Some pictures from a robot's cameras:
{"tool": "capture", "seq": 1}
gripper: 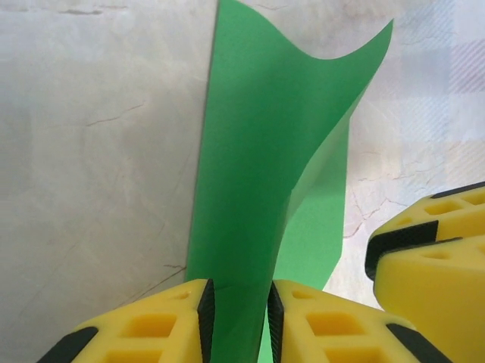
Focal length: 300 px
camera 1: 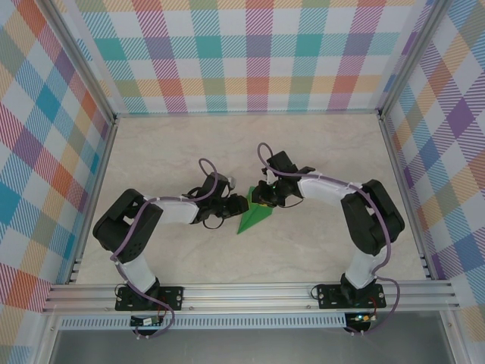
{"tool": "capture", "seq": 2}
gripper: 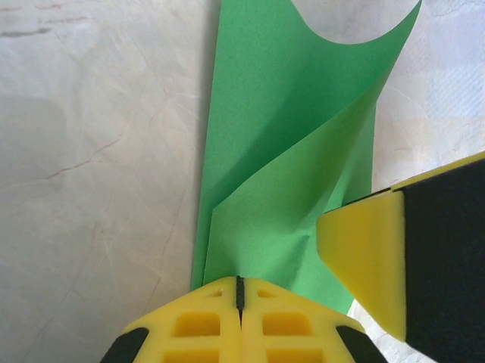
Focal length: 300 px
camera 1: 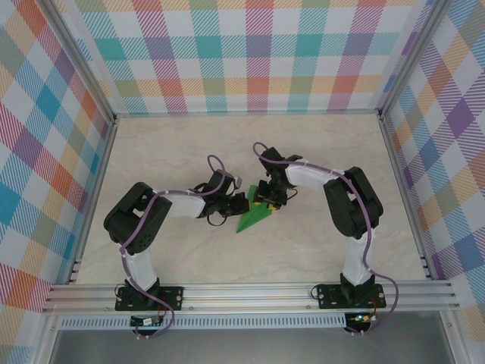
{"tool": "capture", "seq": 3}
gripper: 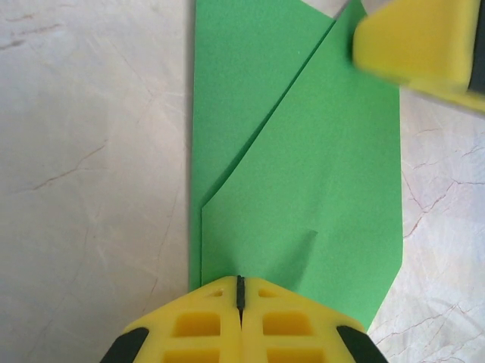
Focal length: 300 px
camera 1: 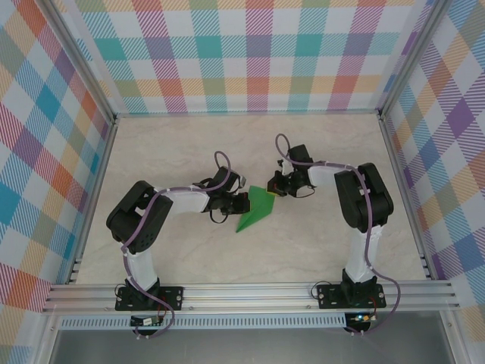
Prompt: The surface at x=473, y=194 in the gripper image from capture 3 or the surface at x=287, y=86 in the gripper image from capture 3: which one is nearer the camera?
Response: the surface at x=287, y=86 in the gripper image from capture 3

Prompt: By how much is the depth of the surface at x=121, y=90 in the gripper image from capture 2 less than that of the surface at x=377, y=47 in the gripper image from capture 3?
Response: 0.028 meters

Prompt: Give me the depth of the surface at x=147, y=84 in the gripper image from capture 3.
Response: 0.074 meters

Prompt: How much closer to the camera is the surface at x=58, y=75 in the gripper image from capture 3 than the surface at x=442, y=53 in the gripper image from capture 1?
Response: 0.215 meters

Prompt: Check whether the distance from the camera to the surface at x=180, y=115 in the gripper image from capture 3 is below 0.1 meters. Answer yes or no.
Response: yes

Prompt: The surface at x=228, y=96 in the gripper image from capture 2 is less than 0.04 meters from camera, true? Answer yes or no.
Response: no

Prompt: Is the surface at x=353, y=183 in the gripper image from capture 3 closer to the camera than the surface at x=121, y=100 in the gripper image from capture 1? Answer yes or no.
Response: no

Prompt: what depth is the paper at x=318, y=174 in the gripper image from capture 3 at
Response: 0.108 meters

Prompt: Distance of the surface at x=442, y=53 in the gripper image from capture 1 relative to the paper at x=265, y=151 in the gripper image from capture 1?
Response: 0.264 meters

